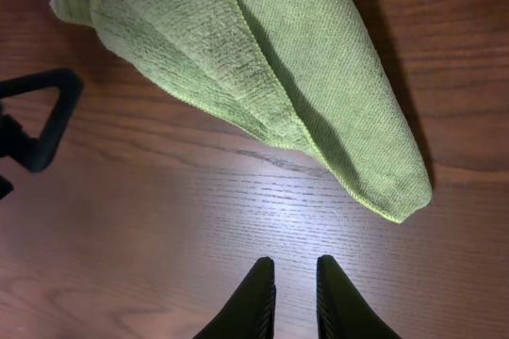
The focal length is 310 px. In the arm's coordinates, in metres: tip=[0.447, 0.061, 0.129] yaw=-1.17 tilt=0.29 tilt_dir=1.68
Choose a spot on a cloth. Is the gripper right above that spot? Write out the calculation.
Cloth: pixel (270, 61)
Where the gripper would land: (341, 163)
Offset right in the image: about -0.047 m
Offset up in the image: about 0.063 m
Image right, in the arm's axes = (cos(yaw), sin(yaw)) = (cos(-1.17), sin(-1.17)) = (0.390, -0.921)
Image up, in the arm's axes = (-sin(yaw), cos(yaw)) = (0.921, 0.390)
Move = offset right * image right + offset up * image up = -0.047 * (0.390, -0.921) + 0.063 * (0.921, 0.390) = (0.040, 0.068) m
Goal = tip + move = (0.447, 0.061) + (0.040, 0.068) = (0.487, 0.129) m
Length of the move = sqrt(0.040^2 + 0.068^2) = 0.079 m
Lined up (within 0.02 m)? 0.079 >= 0.02, so no
